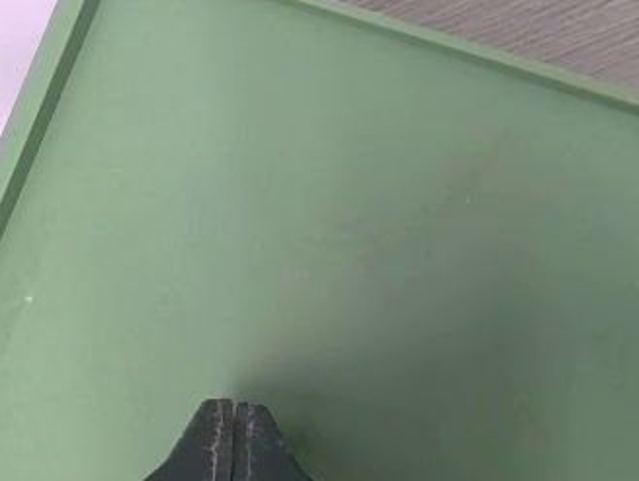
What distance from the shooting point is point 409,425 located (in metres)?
0.14

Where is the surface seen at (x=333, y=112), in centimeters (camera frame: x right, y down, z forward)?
(0.2, -2.5, 15.7)

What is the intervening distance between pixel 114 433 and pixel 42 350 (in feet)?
0.09

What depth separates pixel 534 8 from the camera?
35.4 cm

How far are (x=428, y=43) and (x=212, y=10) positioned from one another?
4.7cm

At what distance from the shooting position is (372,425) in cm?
14.6

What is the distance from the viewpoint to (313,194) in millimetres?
156

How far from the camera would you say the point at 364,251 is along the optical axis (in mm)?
153

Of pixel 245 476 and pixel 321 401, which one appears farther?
pixel 321 401

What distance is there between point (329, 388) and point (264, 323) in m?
0.02

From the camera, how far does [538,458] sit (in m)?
0.14

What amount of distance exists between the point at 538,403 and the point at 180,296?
7.4cm

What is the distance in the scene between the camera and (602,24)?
0.35m

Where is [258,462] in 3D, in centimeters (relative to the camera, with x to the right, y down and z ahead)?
(-0.9, 3.1, 10.5)

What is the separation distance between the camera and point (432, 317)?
14.8cm

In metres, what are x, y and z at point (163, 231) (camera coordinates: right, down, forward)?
(-0.034, -0.002, 0.163)

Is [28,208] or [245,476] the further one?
[28,208]

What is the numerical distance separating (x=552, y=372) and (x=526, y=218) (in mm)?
29

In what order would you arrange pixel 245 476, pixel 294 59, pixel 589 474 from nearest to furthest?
pixel 245 476, pixel 589 474, pixel 294 59

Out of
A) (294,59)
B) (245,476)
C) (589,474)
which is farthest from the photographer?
(294,59)

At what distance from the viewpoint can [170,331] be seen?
0.523 ft

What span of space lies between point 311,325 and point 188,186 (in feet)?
0.13
